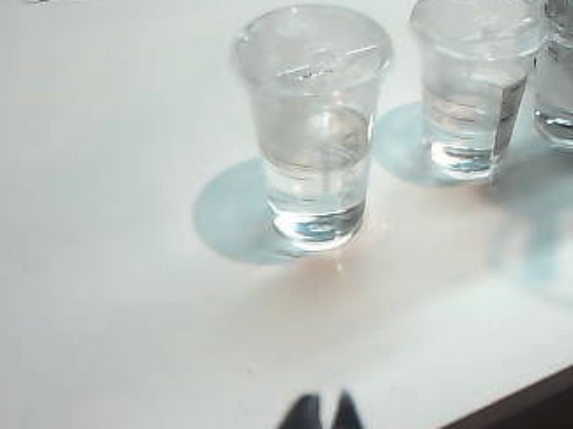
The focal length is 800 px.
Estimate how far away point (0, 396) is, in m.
0.45
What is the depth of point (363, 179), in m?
0.53
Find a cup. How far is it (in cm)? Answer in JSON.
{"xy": [312, 60], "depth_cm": 46.8}
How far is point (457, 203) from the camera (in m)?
0.59
